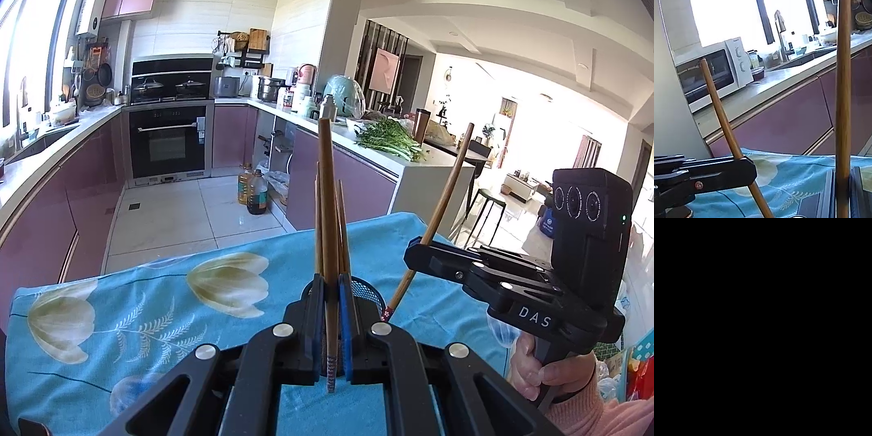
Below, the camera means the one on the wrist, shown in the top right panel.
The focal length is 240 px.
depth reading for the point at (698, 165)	15 cm
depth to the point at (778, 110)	103 cm
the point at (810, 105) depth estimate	119 cm
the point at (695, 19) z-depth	135 cm
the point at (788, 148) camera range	107 cm
